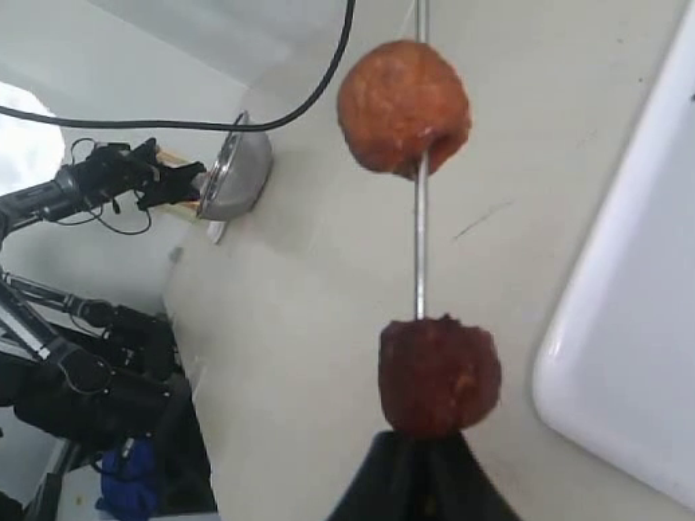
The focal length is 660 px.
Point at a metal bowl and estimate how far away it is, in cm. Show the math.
Location: (240, 173)
Edges: (218, 220), (258, 132)
Size in pixels = √((258 - 218)² + (220 - 132)²) = 97 px
True size ≈ 18.4 cm
Depth = focal length · true size / size in pixels = 660 · 18.4 / 97 = 125.2 cm
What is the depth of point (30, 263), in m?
2.07
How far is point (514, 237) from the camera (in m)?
0.41
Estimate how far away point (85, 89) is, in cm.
197.5
